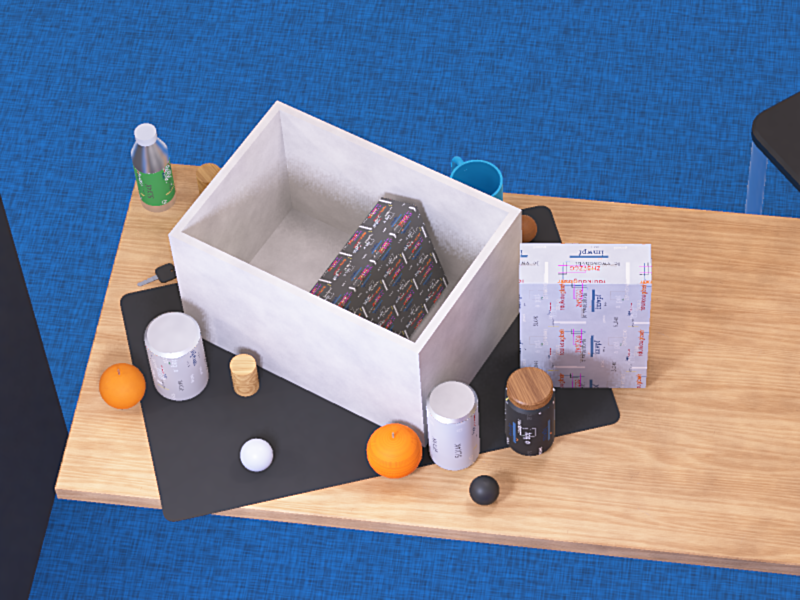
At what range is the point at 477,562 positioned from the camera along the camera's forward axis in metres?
4.172

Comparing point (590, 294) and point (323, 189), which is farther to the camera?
point (323, 189)

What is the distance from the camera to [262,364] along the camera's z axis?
342.7 cm

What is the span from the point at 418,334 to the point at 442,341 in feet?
0.722

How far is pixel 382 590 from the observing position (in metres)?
4.150

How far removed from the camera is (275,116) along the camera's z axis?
11.184 feet

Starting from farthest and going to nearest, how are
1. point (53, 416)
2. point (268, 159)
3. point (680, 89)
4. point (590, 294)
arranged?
point (680, 89) → point (53, 416) → point (268, 159) → point (590, 294)

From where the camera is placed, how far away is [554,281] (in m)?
3.202

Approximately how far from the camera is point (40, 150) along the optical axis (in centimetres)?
472.6

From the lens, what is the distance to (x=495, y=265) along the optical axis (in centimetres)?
329.4

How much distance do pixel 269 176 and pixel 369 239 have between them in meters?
0.203

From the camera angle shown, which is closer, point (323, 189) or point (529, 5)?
point (323, 189)

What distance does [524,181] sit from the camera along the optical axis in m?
4.630

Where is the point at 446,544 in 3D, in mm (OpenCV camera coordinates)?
(77, 405, 4194)

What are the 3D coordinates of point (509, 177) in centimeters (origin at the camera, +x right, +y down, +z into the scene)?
(20.0, -22.4, 463.7)

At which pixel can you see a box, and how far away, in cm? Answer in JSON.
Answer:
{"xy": [386, 270], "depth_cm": 334.9}

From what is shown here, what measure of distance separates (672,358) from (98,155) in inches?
64.32

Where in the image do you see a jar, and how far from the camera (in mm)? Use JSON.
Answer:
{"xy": [530, 411], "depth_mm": 3243}

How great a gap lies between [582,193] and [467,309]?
4.520 feet
